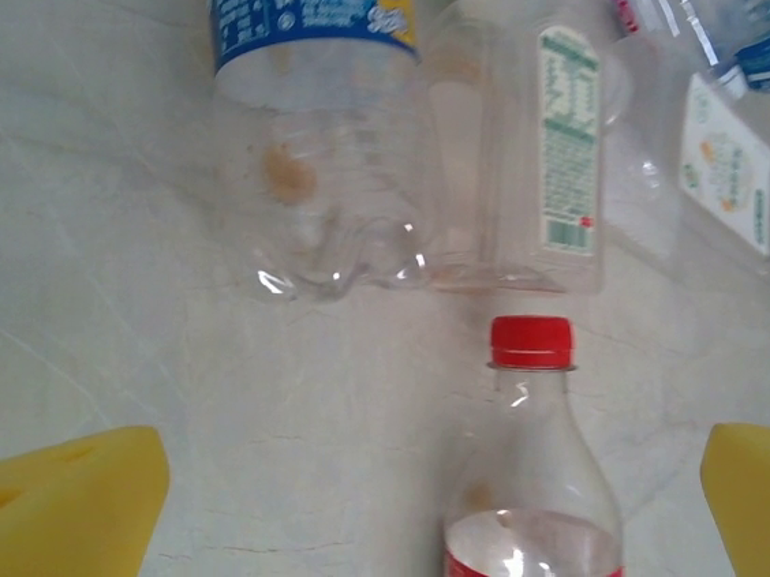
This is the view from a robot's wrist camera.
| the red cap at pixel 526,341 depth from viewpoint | 7.4 inches. |
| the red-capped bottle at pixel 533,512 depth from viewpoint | 6.9 inches. |
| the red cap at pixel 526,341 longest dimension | 1.1 inches. |
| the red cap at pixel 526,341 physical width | 0.7 inches. |
